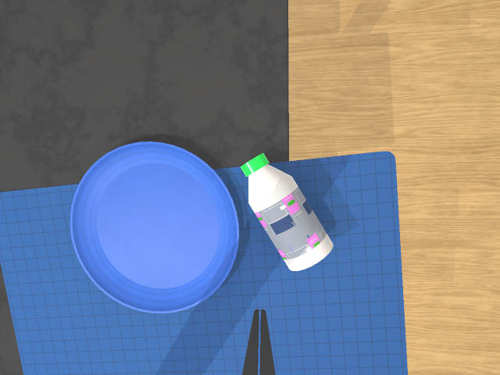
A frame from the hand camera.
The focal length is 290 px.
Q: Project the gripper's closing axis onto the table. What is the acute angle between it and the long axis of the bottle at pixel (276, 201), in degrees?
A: 57°
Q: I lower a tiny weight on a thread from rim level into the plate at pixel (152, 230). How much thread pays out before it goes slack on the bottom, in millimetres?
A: 14 mm
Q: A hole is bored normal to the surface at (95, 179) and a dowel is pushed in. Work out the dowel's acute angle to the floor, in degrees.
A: 60°
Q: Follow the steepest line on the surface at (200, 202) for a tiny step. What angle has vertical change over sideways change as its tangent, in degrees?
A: 0°
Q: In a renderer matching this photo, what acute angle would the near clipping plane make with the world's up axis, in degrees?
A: 81°
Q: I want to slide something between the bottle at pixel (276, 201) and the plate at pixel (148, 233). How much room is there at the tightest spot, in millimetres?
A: 21 mm
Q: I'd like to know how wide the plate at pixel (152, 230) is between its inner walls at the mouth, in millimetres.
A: 212 mm
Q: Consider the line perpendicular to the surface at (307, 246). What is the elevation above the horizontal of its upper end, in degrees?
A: 80°
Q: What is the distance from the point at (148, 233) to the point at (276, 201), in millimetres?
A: 182 mm
